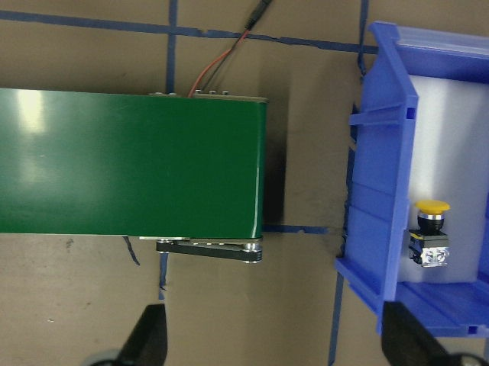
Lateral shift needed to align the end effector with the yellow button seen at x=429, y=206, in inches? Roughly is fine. 8 inches to the right
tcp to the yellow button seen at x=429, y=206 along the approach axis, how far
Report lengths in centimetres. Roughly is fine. 27 centimetres
